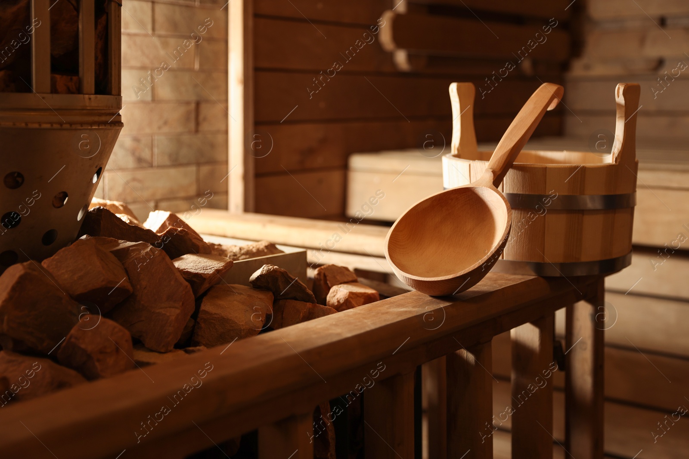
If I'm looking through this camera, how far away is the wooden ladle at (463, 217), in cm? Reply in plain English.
Along the camera's viewing axis, the wooden ladle at (463, 217) is 127.7 cm out.
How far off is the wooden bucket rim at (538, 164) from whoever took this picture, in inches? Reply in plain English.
In this image, the depth of the wooden bucket rim at (538, 164) is roughly 52.3 in.
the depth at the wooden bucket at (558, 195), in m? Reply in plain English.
Seen from the camera, the wooden bucket at (558, 195) lies at a depth of 1.285 m.
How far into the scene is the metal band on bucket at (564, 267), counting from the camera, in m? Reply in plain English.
The depth of the metal band on bucket at (564, 267) is 1.328 m.
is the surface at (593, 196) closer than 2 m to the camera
Yes
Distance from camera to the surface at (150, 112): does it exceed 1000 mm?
Yes
